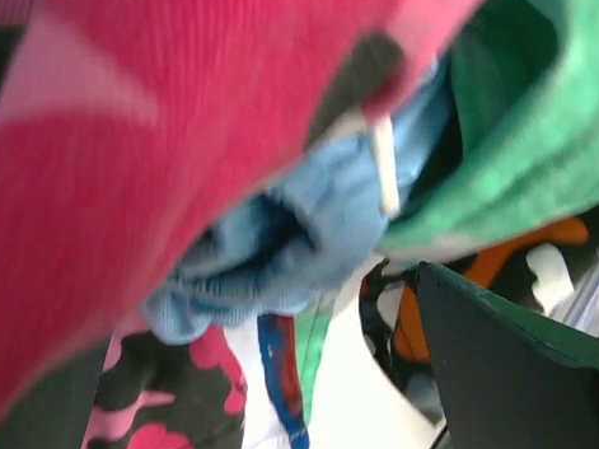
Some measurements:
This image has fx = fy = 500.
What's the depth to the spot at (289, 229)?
Maybe 0.118 metres.
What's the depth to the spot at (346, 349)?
Maybe 0.315 metres.
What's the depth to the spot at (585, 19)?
Maybe 0.118 metres.
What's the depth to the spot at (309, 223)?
Maybe 0.112 metres.
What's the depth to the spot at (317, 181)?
Maybe 0.108 metres.
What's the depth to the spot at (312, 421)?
Maybe 0.303 metres.
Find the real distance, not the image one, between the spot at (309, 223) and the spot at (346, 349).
Straight line: 0.220 metres.
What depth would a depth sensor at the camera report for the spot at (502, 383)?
Its depth is about 0.097 metres.
